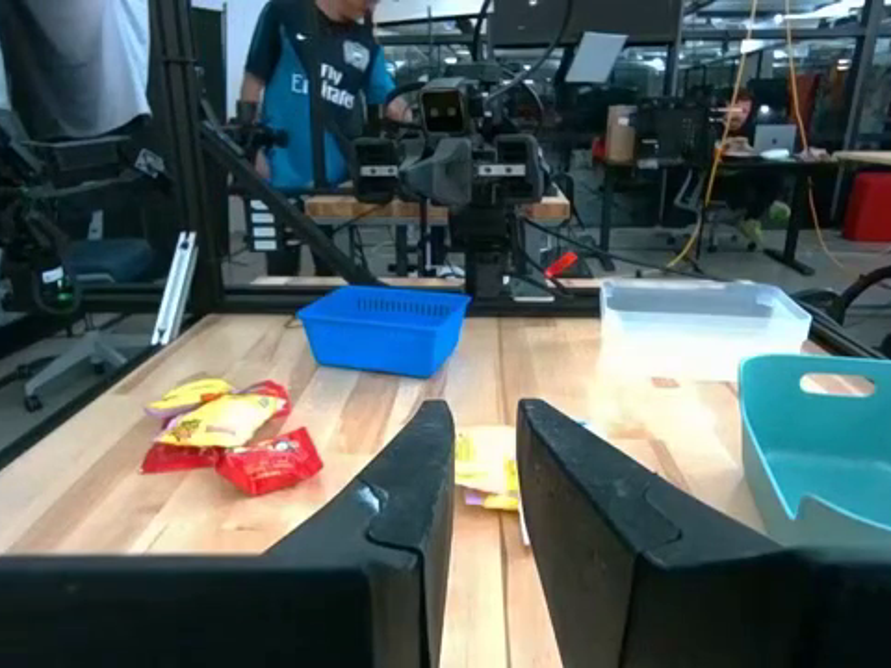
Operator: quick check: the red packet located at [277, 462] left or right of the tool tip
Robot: left
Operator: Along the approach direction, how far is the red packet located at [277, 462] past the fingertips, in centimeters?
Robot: 26.7
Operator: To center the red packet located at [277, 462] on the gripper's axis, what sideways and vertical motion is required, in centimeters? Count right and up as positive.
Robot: (-12.6, -18.0)
